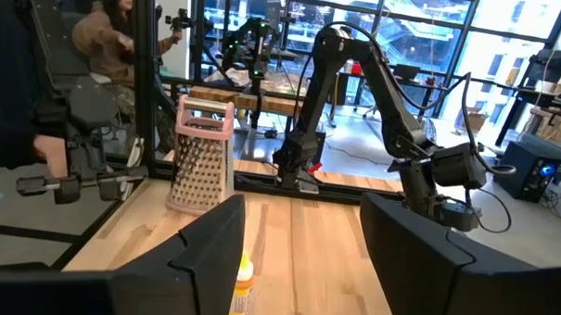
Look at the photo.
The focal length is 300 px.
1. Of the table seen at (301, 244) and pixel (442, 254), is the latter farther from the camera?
nope
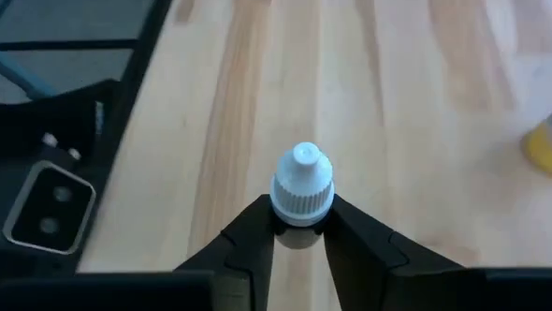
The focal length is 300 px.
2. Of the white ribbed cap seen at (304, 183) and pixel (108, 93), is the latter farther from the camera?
yep
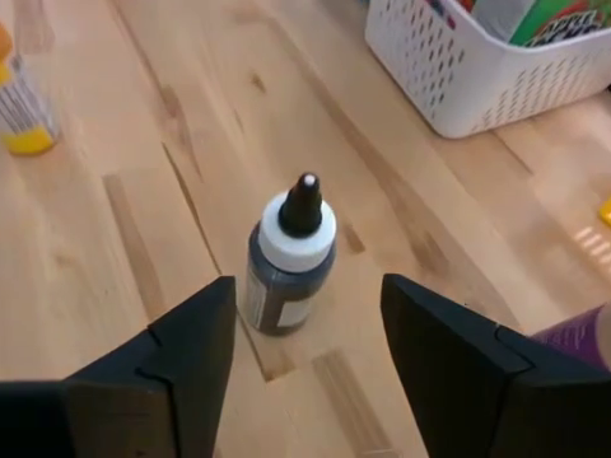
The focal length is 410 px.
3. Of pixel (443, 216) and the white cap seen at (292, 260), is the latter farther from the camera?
nope
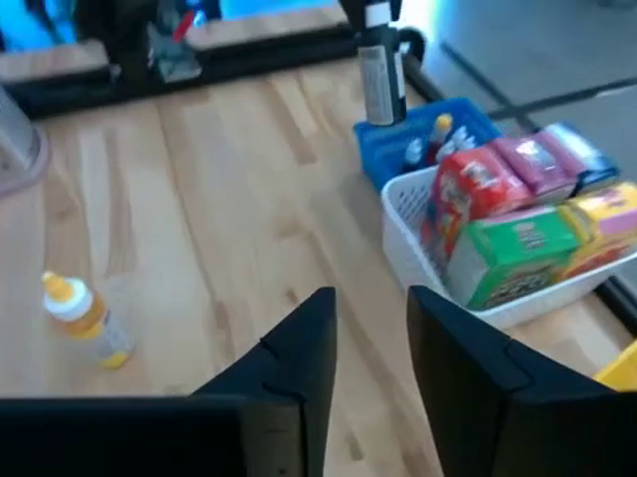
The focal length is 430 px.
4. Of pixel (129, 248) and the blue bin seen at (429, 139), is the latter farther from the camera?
yep
